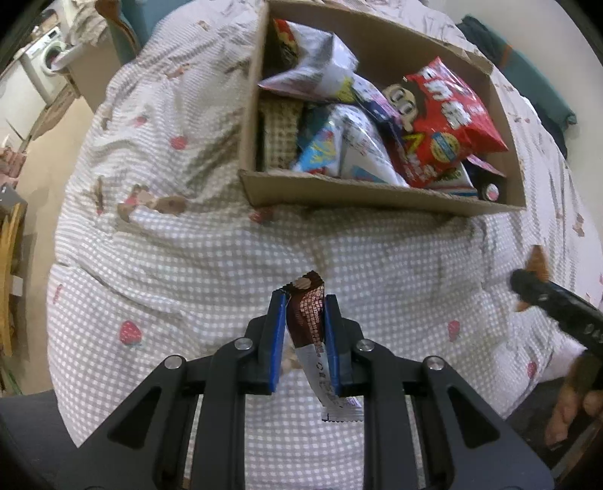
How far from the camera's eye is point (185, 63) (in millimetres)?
262

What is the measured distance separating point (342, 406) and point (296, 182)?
12.9cm

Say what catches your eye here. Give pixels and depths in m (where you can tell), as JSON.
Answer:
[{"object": "brown chocolate bar wrapper", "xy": [310, 320], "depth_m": 0.110}, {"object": "floor", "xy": [34, 158]}, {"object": "red chip bag", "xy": [449, 121], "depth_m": 0.128}, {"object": "open cardboard box", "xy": [377, 192], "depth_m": 0.140}, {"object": "packet", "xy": [537, 260]}]

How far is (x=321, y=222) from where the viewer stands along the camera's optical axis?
19.1 cm

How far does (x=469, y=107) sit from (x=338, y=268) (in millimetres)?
168

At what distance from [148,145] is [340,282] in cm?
24.8

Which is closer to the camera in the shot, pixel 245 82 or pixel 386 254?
pixel 386 254

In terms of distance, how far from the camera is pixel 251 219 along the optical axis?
17.9 cm

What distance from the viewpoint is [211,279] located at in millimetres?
163

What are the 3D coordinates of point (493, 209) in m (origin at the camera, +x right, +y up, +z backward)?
(0.181, 0.031, -0.164)

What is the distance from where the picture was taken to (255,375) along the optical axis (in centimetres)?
6.6

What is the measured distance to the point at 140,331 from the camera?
0.494 feet

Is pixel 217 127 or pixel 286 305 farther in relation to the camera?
pixel 217 127

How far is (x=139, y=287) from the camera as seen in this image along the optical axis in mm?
159

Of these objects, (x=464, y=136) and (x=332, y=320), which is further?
(x=464, y=136)

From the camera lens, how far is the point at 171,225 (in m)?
0.16

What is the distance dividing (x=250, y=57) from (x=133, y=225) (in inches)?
11.52

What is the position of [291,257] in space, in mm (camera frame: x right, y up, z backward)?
(-9, -12, -177)
